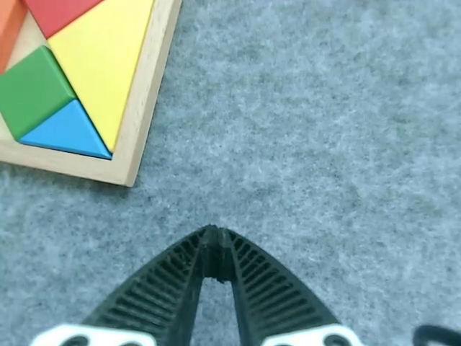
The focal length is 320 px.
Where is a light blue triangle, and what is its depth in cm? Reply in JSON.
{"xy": [69, 131], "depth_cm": 14.8}
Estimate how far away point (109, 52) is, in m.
0.152
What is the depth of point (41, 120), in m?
0.151
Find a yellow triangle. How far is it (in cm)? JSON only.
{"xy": [96, 50], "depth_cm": 15.3}
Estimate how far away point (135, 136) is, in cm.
14.4
